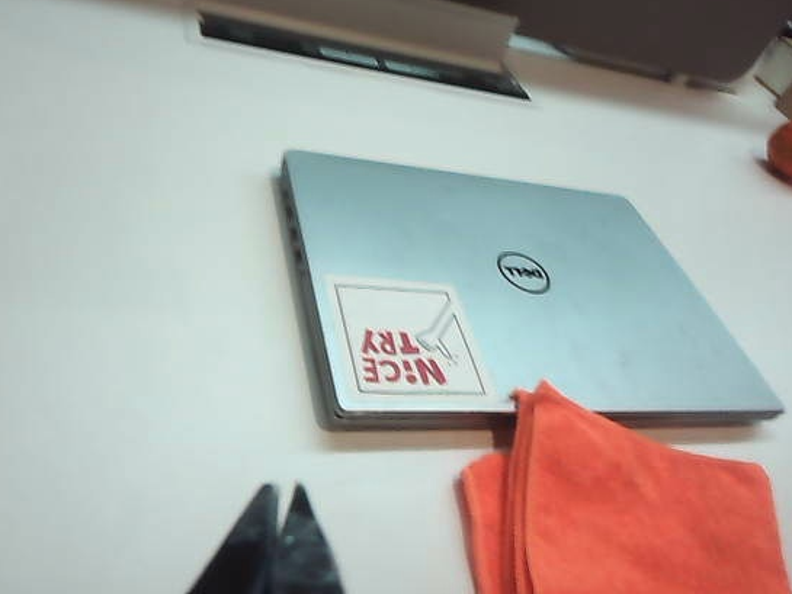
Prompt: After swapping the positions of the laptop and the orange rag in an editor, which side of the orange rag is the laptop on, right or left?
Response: Right

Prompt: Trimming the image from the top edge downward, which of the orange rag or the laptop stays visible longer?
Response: The orange rag

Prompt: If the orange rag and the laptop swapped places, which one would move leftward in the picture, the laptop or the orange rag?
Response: The orange rag

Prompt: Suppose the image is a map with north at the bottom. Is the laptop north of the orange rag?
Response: No

